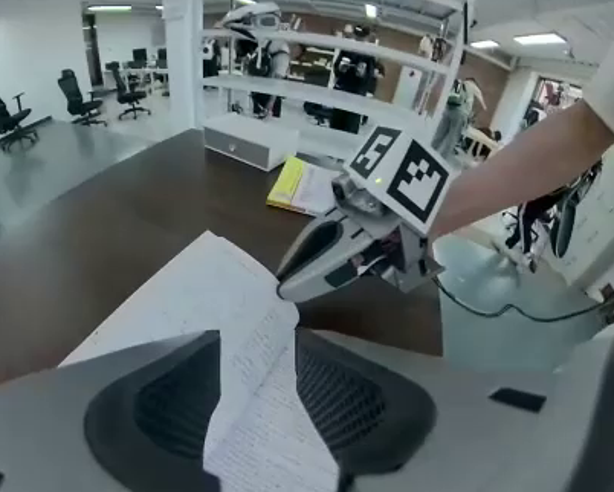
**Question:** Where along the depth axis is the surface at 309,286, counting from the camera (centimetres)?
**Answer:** 21.7 centimetres

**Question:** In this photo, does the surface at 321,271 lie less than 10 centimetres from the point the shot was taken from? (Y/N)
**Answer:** N

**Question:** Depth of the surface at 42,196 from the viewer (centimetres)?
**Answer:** 127.9 centimetres

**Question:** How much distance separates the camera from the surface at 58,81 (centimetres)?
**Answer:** 182.4 centimetres

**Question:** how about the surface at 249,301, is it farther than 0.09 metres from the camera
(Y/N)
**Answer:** Y

